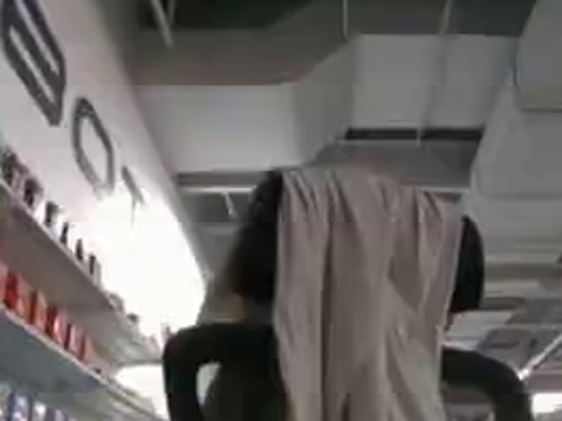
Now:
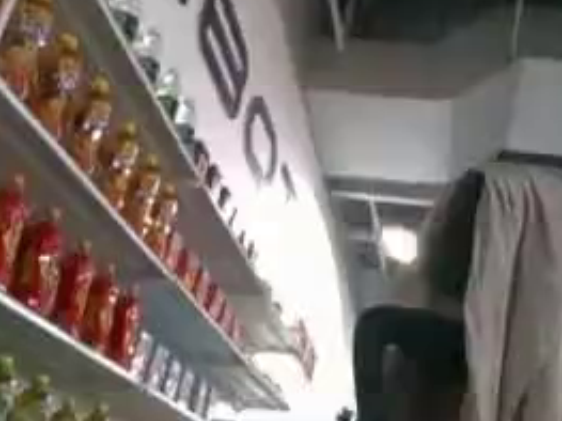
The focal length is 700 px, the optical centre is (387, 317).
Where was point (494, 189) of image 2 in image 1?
[295, 191]
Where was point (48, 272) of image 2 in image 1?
out of view
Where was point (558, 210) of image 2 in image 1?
[364, 204]
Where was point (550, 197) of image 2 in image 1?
[354, 192]
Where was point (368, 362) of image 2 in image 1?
[180, 386]
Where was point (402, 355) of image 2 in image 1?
[221, 373]
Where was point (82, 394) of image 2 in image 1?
out of view
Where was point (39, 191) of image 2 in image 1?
out of view
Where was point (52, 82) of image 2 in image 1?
out of view
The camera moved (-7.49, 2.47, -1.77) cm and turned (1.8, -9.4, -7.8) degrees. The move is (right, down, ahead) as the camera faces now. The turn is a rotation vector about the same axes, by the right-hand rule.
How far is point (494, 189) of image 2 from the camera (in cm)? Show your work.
Match in image 1: (295, 191)
Lens distortion: small
With the camera's turn undone = (295, 191) rotated by (-1.8, 9.4, 7.8) degrees = (426, 211)
Disparity in x = 426 − 494 = -68 px
Pixels from centre = 426 − 387 = 39 px
Depth = (focal length × move right − pixels from centre × move ahead) ÷ disparity = (700 × (-7.49) − 39 × (-1.77)) ÷ (-68) = (-5243 − (-69.03)) ÷ (-68) = -5173.97 ÷ (-68) = 76.1 cm
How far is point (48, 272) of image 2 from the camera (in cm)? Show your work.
Match in image 1: out of view, so can't triangulate
Depth by eye ≈ 115.1 cm
